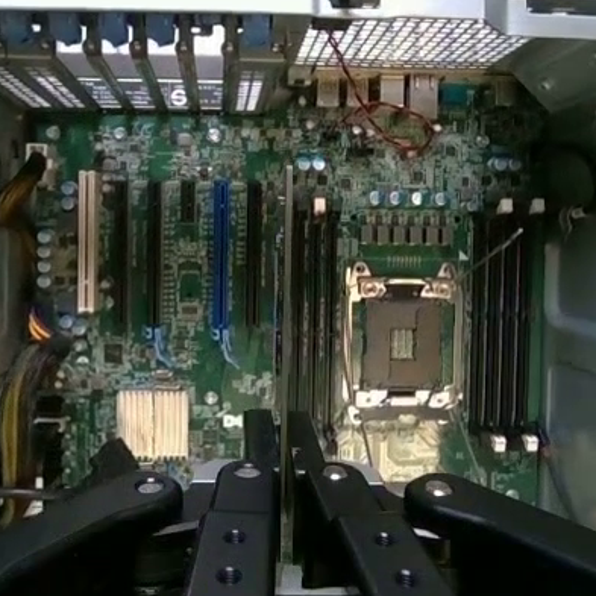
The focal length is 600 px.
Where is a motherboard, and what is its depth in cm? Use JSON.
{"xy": [179, 244], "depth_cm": 37.7}
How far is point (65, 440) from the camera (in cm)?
37.7
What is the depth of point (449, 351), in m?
0.382
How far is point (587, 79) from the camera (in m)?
0.282
